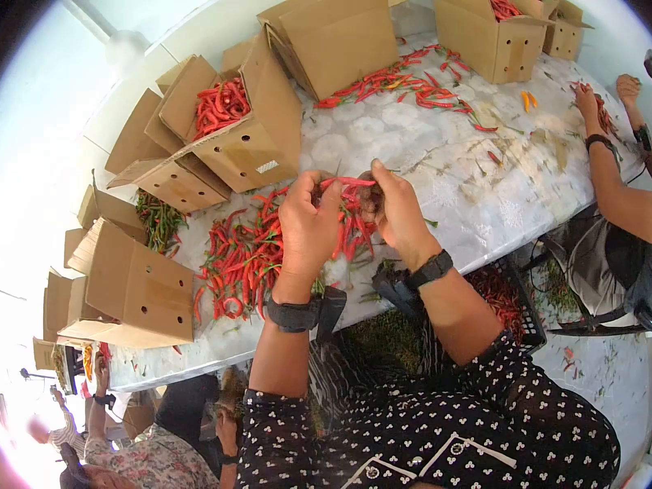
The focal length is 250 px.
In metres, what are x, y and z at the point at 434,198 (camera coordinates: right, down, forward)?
(0.175, -0.077, 0.377)

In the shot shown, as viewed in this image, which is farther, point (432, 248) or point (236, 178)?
point (236, 178)

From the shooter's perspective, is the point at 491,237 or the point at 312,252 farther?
the point at 491,237

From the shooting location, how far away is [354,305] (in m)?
0.36

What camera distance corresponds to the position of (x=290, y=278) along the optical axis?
0.886ft

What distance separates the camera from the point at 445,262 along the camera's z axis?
28.8 centimetres

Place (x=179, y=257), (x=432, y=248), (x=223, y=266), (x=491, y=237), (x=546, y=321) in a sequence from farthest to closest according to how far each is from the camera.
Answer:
(x=546, y=321) → (x=179, y=257) → (x=223, y=266) → (x=491, y=237) → (x=432, y=248)

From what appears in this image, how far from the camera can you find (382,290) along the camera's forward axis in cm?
32.4

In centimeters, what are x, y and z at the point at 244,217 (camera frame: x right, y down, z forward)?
(-16.3, -5.5, 48.5)

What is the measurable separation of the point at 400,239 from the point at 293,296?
0.482ft

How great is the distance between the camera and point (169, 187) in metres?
0.44

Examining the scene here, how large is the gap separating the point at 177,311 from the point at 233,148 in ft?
1.04

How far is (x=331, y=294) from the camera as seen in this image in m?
0.31

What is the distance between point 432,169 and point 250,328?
1.368 ft

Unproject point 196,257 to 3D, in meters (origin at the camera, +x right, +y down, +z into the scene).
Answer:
(-0.284, 0.025, 0.497)

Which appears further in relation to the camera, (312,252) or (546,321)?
(546,321)

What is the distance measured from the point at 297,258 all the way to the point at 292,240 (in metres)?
0.02

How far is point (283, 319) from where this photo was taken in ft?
0.90

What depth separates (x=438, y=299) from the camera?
11.35 inches

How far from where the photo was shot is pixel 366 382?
0.47 metres

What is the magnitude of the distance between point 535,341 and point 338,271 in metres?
0.78

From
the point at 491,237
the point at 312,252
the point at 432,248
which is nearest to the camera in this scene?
the point at 312,252

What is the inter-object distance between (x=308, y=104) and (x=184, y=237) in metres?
0.44
